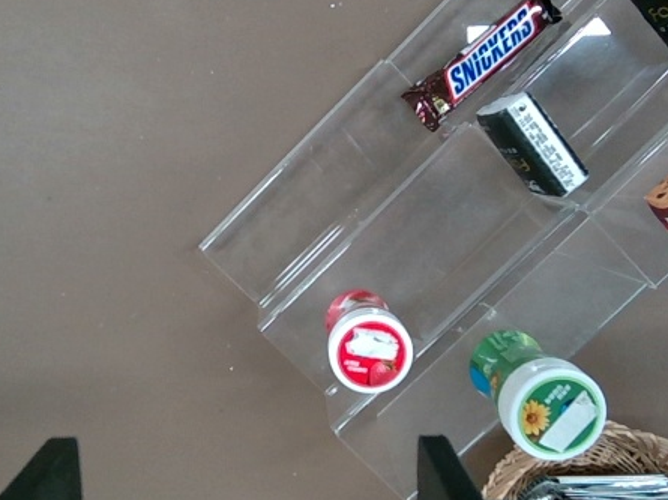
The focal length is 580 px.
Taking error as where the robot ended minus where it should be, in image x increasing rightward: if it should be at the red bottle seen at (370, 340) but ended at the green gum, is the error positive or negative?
Positive.
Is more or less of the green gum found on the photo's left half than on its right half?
Less.
